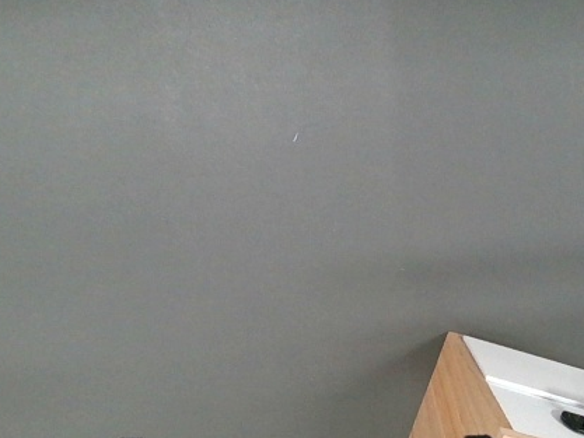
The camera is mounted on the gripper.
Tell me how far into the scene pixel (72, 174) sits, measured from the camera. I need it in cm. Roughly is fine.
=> I'd say 57 cm.
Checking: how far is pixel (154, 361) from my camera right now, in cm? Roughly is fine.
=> It's about 59 cm away.
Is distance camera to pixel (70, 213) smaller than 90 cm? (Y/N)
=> Y
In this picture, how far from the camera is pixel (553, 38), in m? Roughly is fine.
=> Maybe 0.51 m.
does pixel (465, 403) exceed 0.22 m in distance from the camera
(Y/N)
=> Y
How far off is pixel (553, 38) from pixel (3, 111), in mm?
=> Approximately 536 mm.
